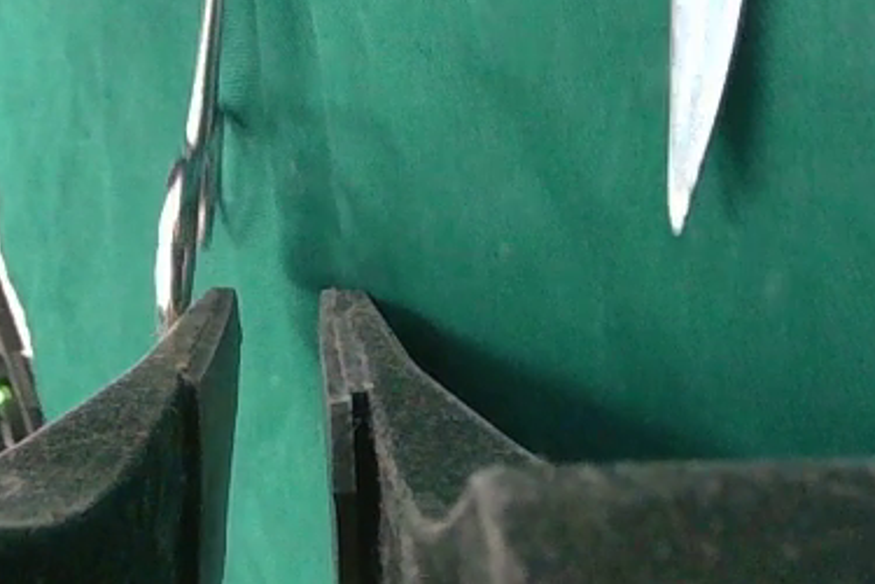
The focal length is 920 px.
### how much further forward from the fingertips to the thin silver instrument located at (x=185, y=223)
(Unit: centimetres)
2.2

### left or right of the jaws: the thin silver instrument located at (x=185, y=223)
left

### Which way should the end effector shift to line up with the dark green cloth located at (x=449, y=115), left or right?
right

